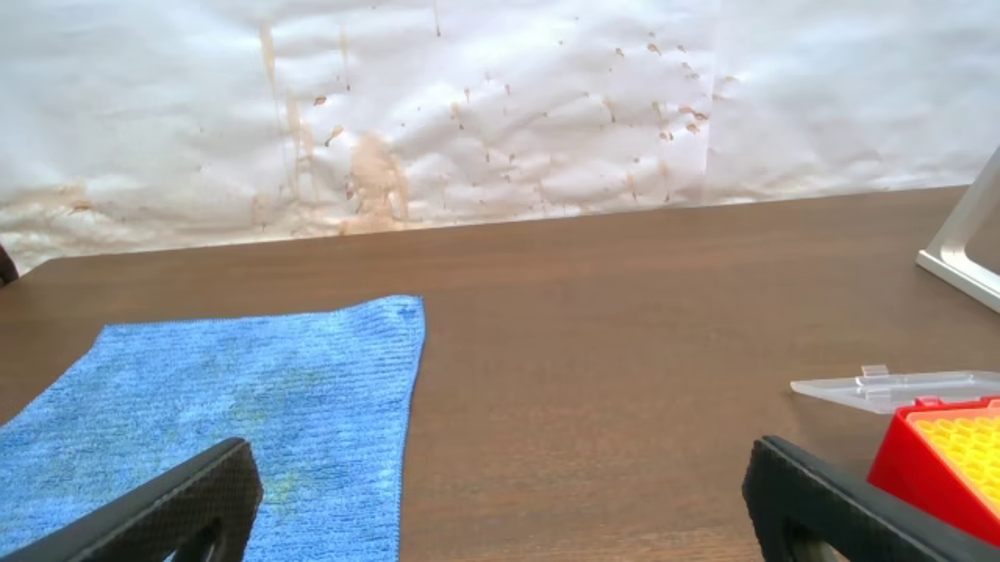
Question: What's the distance to the cloth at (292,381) from the camera position? Use millimetres. Roughly is fine. Format: JSON
Answer: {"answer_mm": 378}

Question: If I wanted my jaws lined up with the cloth, how far would I slide sideways? Use millimetres. Roughly is fine. Format: JSON Count left as positive.
Answer: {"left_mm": 162}

